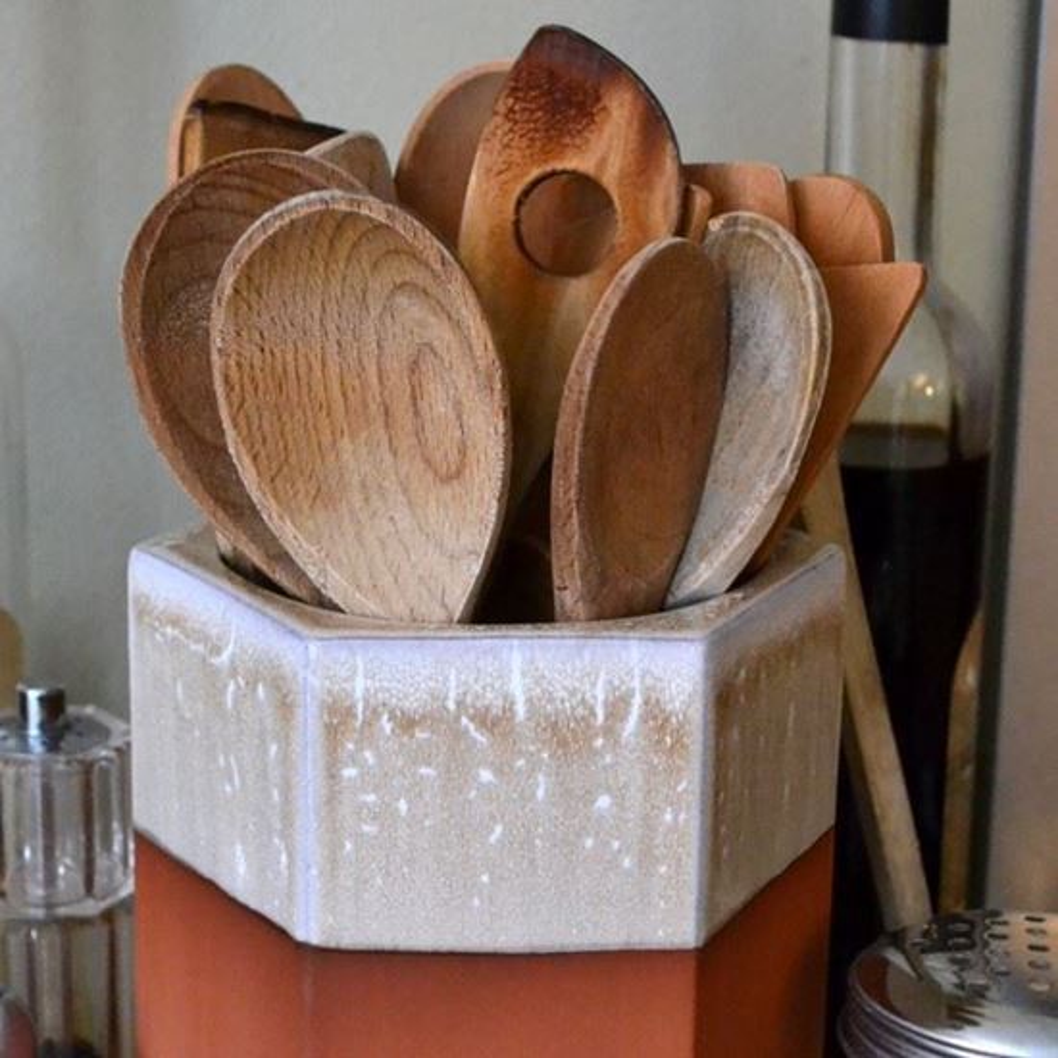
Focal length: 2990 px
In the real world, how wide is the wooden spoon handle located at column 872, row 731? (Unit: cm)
1.1 cm
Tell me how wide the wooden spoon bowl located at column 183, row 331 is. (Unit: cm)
5.8 cm
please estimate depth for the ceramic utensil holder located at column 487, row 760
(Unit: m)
0.595 m
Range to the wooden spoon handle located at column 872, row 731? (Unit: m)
0.719 m
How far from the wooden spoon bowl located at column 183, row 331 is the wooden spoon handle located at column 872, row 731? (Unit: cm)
19.8 cm
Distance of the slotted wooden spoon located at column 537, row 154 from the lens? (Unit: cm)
63.2 cm
